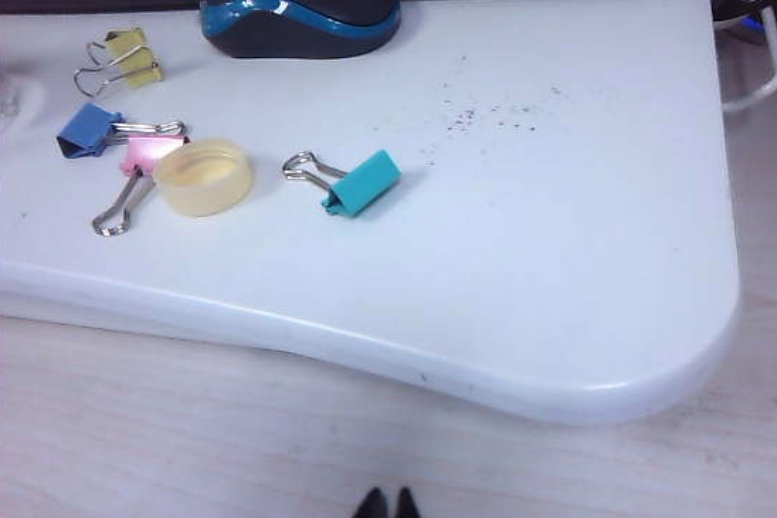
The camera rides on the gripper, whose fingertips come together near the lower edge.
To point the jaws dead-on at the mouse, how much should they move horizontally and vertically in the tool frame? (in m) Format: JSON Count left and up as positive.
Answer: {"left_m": 0.070, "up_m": 0.021}
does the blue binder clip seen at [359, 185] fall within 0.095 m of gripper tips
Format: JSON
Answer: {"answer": false}
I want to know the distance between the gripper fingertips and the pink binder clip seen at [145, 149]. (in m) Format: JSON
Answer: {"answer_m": 0.211}
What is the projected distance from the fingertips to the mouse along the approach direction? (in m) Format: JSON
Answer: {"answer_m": 0.248}
